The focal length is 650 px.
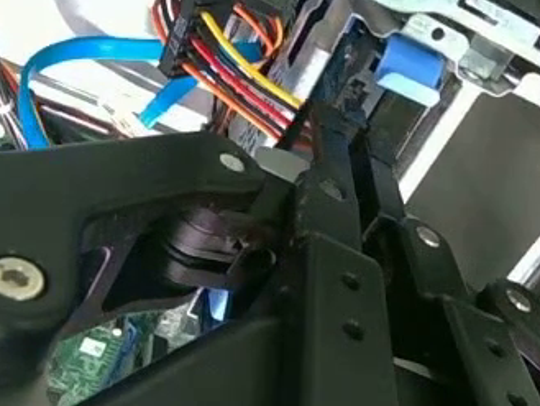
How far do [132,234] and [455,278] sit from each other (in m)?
0.057

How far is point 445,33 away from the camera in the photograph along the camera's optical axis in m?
0.157

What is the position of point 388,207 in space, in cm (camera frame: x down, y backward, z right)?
(0.1, -13.3, 2.4)

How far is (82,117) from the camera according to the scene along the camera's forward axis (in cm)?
27.4

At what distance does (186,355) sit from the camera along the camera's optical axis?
77 millimetres

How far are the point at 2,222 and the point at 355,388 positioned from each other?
4.4 centimetres

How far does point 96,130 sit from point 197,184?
0.186m

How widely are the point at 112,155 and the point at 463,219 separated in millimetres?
190

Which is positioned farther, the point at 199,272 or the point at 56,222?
the point at 199,272

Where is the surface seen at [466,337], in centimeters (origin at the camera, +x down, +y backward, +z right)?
(1.9, -9.3, 2.8)

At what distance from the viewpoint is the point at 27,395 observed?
0.072m

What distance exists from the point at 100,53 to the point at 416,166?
0.325 feet

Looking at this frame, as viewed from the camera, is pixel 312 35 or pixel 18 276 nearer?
pixel 18 276

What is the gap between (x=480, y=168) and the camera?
259 mm

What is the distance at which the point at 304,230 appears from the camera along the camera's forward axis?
10.5 centimetres

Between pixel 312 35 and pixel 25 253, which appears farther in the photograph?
pixel 312 35

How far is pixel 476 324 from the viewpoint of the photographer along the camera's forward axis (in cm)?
9.7

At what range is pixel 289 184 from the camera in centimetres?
12.1

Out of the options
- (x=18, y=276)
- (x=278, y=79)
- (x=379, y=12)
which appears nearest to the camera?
(x=18, y=276)

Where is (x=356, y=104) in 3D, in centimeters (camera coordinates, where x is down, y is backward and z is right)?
(-2.6, -17.2, 2.3)

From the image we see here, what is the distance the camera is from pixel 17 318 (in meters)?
0.067

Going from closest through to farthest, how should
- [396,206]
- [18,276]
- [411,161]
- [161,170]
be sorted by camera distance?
[18,276] → [161,170] → [396,206] → [411,161]
